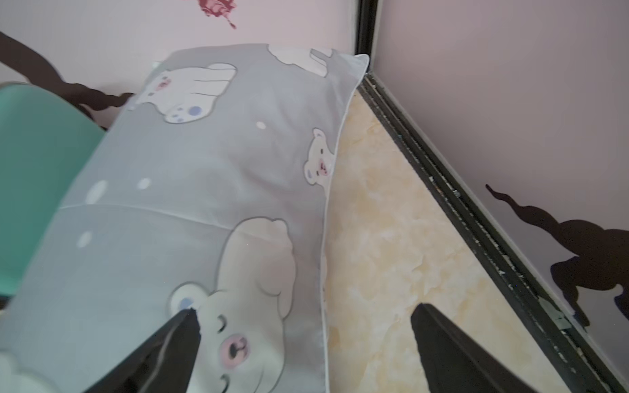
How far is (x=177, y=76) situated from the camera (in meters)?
0.27

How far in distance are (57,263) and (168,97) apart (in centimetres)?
16.9

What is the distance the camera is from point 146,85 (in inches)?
10.67

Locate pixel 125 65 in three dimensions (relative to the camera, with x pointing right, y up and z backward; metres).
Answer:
(-0.347, 0.224, -0.408)

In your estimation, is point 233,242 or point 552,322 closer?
point 233,242

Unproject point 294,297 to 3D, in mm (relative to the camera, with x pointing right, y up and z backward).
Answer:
(-17, -80, -195)

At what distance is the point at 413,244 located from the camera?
315 millimetres

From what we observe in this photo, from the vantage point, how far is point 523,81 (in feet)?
0.88

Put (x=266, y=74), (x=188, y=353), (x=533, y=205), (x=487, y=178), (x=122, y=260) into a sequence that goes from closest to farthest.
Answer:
(x=188, y=353) < (x=122, y=260) < (x=266, y=74) < (x=533, y=205) < (x=487, y=178)

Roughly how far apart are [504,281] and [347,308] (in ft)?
0.69

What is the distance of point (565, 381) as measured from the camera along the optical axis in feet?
0.77

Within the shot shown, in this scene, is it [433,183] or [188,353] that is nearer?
[188,353]

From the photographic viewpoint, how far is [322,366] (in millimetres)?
188

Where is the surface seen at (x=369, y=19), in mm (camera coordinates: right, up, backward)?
(113, 344, -474)

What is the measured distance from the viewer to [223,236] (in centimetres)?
17.7

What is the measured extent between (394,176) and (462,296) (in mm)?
177

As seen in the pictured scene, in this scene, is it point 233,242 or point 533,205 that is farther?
point 533,205

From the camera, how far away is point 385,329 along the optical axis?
10.49 inches

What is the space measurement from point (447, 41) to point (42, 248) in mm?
514

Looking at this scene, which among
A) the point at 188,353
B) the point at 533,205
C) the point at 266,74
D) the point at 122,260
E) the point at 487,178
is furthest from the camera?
the point at 487,178

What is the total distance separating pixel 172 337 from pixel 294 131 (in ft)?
0.67

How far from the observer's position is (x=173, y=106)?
0.766 feet

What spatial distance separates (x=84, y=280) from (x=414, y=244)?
336 mm
